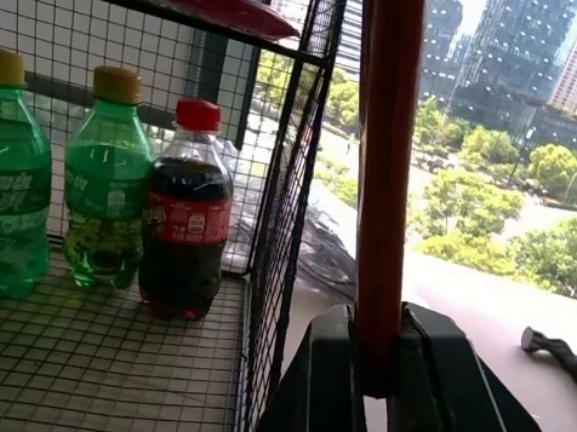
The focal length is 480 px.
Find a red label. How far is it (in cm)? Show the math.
Pixel: (181, 222)
Edges: (144, 215), (228, 224)
Size in the image = sqrt((228 - 144)^2 + (224 - 215)^2) = 84 px
True size: about 5.7 cm
Depth = focal length * true size / size in the image = 480 * 5.7 / 84 = 32.6 cm
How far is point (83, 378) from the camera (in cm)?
28.4
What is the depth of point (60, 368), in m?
0.286
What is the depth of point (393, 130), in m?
0.071
